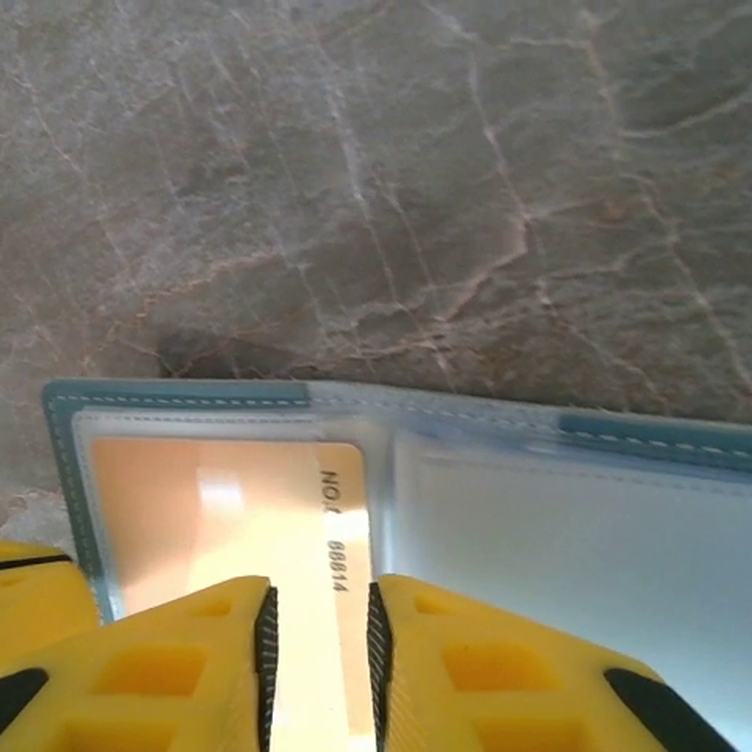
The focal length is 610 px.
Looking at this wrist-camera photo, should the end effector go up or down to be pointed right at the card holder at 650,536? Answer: up
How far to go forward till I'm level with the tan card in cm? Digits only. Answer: 2.5
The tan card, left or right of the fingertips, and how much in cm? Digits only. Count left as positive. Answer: 2.3
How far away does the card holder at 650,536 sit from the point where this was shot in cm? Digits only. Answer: 8.5
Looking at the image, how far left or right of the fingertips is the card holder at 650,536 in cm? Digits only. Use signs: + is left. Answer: -4.6
